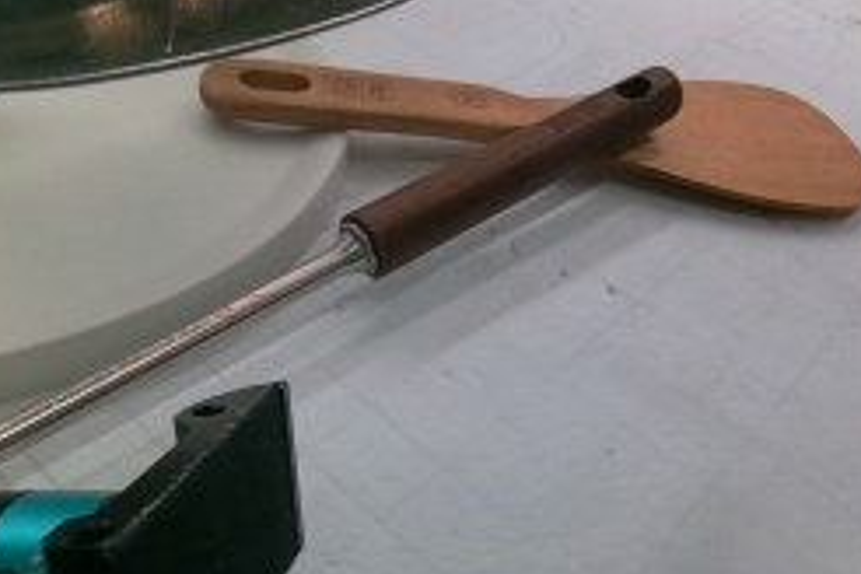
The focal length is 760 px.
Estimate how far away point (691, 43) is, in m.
0.332
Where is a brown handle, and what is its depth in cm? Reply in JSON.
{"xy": [253, 89], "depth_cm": 22.3}
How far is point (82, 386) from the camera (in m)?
0.153
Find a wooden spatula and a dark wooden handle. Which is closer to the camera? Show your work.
Wooden spatula: at (754, 148), depth ≈ 26.3 cm
Dark wooden handle: at (449, 201), depth ≈ 19.1 cm
Comparison: 19.1 < 26.3
Closer: dark wooden handle
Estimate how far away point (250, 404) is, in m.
0.090
